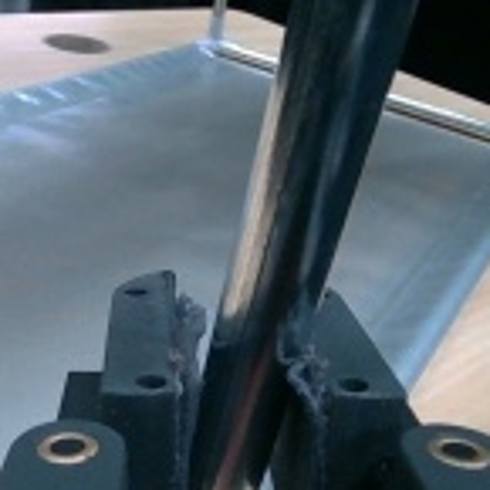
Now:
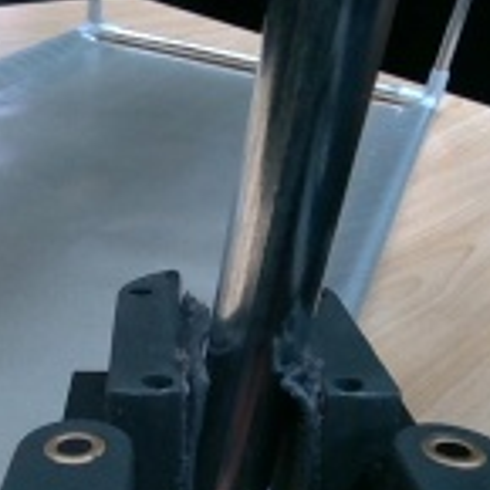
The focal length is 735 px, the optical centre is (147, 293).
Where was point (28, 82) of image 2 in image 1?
[142, 86]
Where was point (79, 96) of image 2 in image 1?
[191, 102]
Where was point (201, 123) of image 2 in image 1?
hidden
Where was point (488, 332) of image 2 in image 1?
out of view
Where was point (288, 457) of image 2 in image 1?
on the gripper
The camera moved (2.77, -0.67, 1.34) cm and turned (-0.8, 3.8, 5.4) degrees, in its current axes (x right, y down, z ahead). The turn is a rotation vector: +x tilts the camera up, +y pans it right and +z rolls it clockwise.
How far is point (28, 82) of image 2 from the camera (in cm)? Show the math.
Same point in image 1: (142, 86)
Lens distortion: small
With the camera's turn undone = (142, 86) rotated by (0.8, -3.8, -5.4) degrees = (73, 78)
Shift in x = 73 - 28 = 45 px
Pixels from centre = 73 - 147 = -74 px
Depth = (focal length · move right - pixels from centre · move ahead) / shift = (735 · 2.77 - (-74) · 1.34) / 45 = (2035.95 - (-99.16)) / 45 = 2135.11 / 45 = 47.4 cm
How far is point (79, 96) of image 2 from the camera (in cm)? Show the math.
Same point in image 1: (191, 102)
Lens distortion: small
With the camera's turn undone = (191, 102) rotated by (0.8, -3.8, -5.4) degrees = (124, 90)
Shift in x = 124 - 79 = 45 px
Pixels from centre = 124 - 147 = -23 px
Depth = (focal length · move right - pixels from centre · move ahead) / shift = (735 · 2.77 - (-23) · 1.34) / 45 = (2035.95 - (-30.82)) / 45 = 2066.77 / 45 = 45.9 cm
